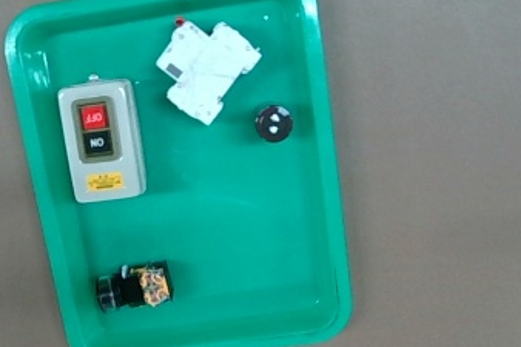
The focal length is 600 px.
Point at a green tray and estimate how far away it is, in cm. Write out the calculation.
Position in the image: (241, 210)
Opposite edges: (35, 192), (334, 147)
Span in the image = √((334 - 35)² + (192 - 147)²) = 302 px
Real span ≈ 26.1 cm
Depth = focal length × real span / span in the image = 600 × 26.1 / 302 = 51.9 cm
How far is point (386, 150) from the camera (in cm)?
53.6
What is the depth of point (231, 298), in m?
0.568
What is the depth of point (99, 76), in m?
0.528
